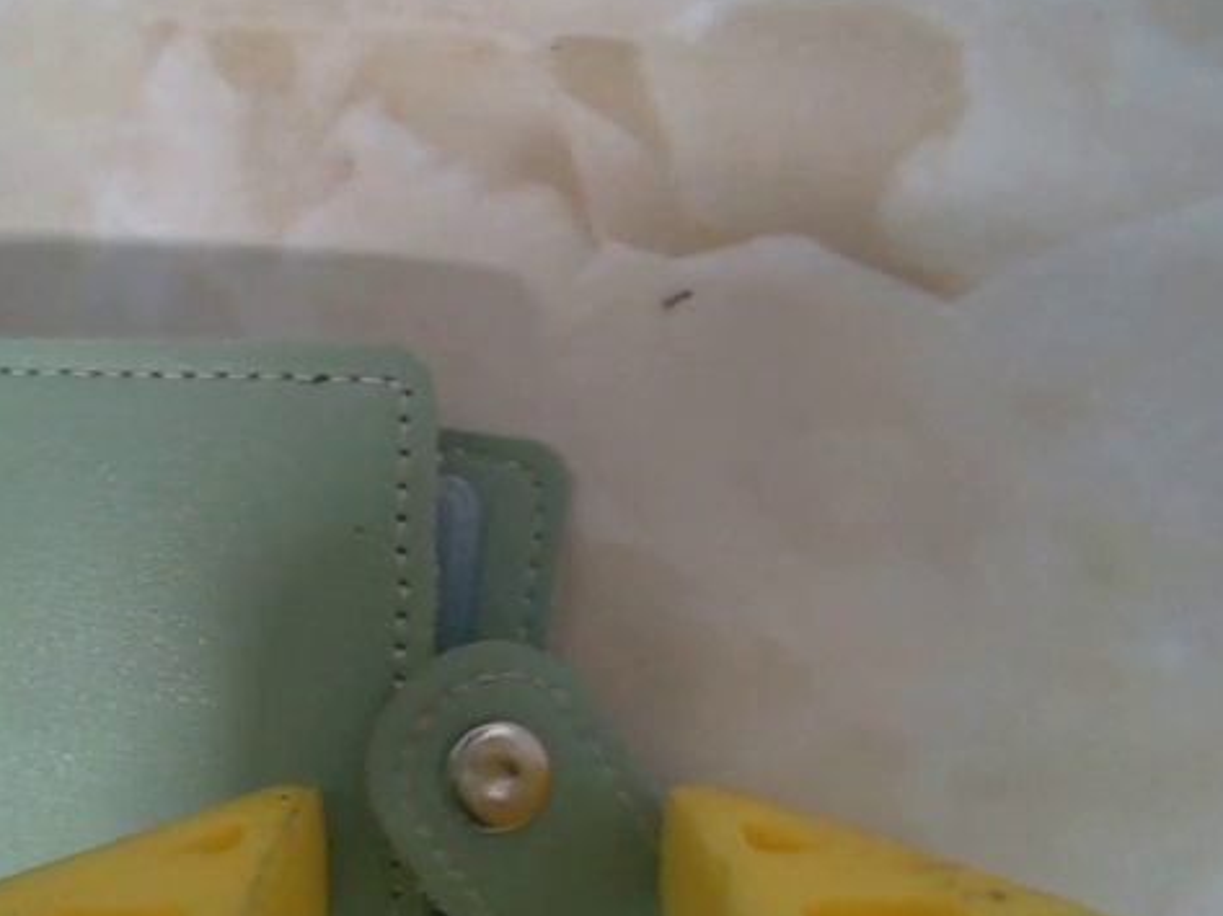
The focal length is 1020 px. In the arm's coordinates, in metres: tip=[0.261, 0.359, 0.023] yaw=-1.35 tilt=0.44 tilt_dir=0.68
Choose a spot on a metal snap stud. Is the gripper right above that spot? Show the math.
Metal snap stud: pixel (497, 764)
Spot straight below the gripper: (495, 835)
Error right in the image ≈ 0.001 m
Error up in the image ≈ 0.008 m
Image right, in the arm's axes = (cos(yaw), sin(yaw)) = (cos(-1.35), sin(-1.35)) = (0.219, -0.976)
Image up, in the arm's axes = (-sin(yaw), cos(yaw)) = (0.976, 0.219)
Move = error right * image right + error up * image up = 0.001 * (0.219, -0.976) + 0.008 * (0.976, 0.219) = (0.008, 0.001) m
Target = tip + move = (0.261, 0.359) + (0.008, 0.001) = (0.269, 0.360) m
Length of the move = sqrt(0.008^2 + 0.001^2) = 0.008 m
Lined up (within 0.02 m)? 0.008 < 0.02, so yes
